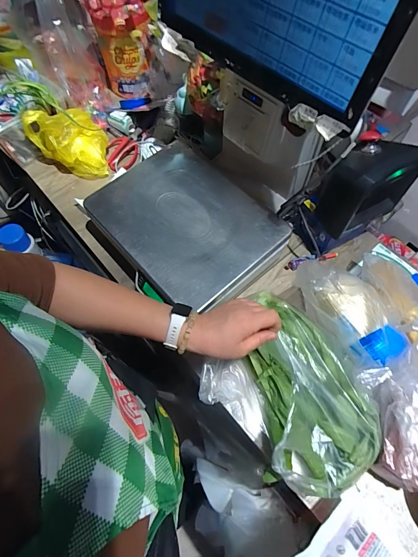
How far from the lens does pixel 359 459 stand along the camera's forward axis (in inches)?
17.10

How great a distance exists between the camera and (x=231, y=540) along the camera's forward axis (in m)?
0.637

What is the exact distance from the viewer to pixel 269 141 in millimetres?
557

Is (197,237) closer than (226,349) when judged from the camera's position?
No

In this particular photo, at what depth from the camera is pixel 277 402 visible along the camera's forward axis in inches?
19.77

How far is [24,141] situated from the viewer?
0.768 metres

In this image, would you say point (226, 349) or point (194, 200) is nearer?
point (226, 349)

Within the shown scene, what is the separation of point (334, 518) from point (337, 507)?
0.056ft

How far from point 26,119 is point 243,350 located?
69.9 centimetres

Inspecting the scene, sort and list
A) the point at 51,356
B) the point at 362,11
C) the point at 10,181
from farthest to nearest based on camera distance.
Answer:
the point at 10,181 > the point at 362,11 > the point at 51,356

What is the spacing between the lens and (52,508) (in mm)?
201

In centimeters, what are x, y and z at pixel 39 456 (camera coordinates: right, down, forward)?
(-11.2, 11.8, 21.0)

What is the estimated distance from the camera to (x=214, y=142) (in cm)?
76.7

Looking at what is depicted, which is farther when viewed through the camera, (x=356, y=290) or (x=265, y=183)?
(x=265, y=183)

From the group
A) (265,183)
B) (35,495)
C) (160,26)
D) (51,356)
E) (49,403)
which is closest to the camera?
(35,495)

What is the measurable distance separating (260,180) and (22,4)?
69.6 cm

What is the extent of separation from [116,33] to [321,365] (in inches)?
35.52

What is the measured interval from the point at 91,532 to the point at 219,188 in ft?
1.900

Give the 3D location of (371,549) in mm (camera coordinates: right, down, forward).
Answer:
(198, 330, 387)

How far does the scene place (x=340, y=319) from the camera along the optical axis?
0.523 metres

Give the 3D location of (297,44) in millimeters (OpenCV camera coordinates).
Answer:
(109, -288, 391)

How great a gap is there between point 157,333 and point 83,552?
251mm

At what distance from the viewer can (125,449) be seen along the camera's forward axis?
0.280 meters
